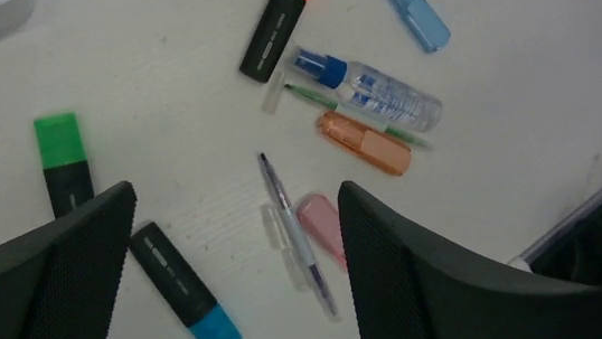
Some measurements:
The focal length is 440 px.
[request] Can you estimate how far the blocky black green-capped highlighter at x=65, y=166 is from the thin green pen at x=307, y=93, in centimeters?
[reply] 18 cm
